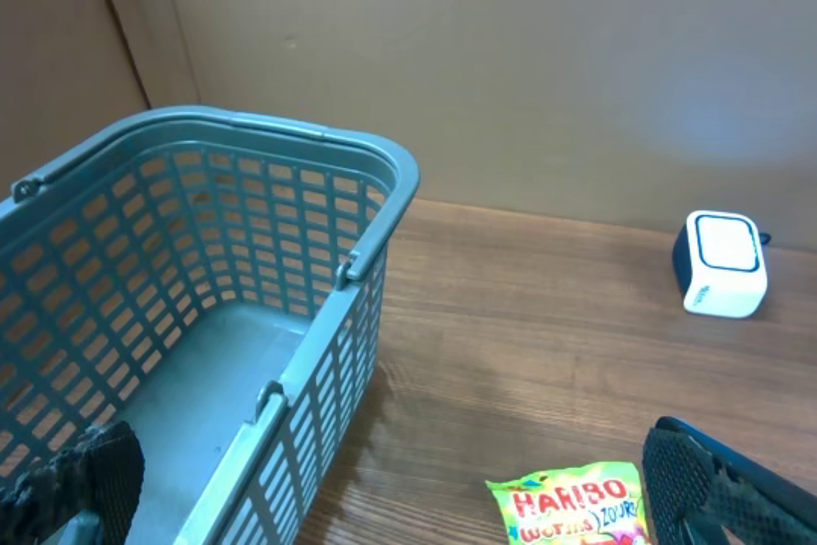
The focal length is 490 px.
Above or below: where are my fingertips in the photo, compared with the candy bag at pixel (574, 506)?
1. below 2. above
2.
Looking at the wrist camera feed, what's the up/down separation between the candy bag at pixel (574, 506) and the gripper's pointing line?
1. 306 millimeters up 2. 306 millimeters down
2.
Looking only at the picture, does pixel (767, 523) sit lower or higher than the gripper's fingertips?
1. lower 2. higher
1.
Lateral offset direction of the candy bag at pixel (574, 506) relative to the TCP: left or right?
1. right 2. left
1.
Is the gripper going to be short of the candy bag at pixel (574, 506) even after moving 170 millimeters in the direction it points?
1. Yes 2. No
1.
